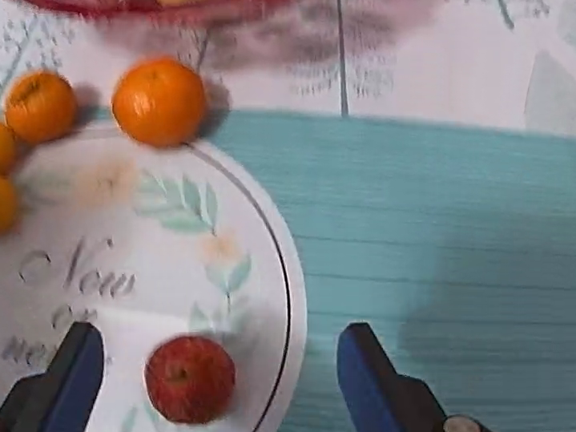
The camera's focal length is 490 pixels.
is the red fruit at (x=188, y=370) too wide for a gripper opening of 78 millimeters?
Nope
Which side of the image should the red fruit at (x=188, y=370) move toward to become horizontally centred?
right
